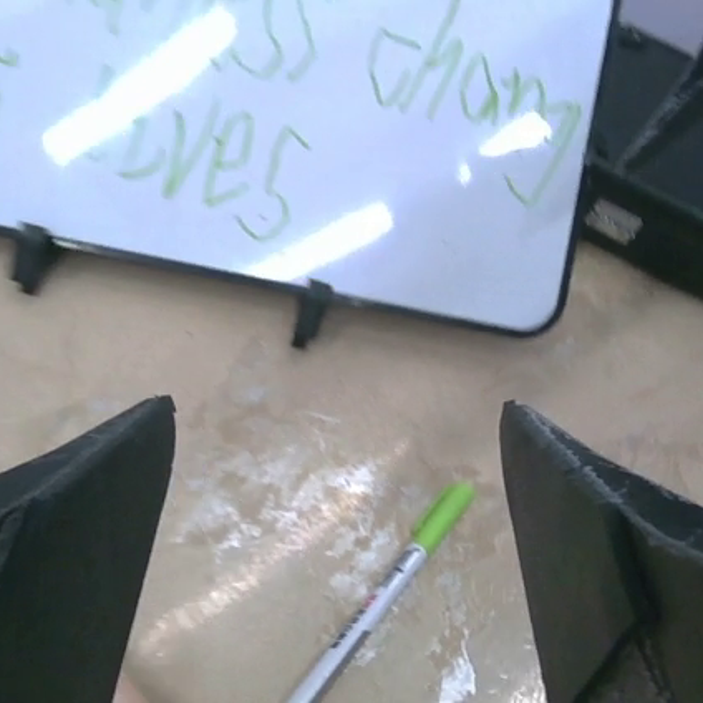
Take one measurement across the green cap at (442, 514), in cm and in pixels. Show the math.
Actual size ≈ 4.1 cm
Edge pixels: (419, 545), (467, 483)
Apparent size = √((467 − 419)² + (545 − 483)²) = 78 px
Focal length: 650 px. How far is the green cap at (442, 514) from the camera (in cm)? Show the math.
Depth = focal length × actual size ÷ apparent size = 650 × 4.1 ÷ 78 = 34.2 cm
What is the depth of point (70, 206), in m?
0.341
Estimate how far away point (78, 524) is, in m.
0.102
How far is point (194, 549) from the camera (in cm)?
29.6
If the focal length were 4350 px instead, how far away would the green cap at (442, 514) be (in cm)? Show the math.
Depth = focal length × actual size ÷ apparent size = 4350 × 4.1 ÷ 78 = 228.7 cm
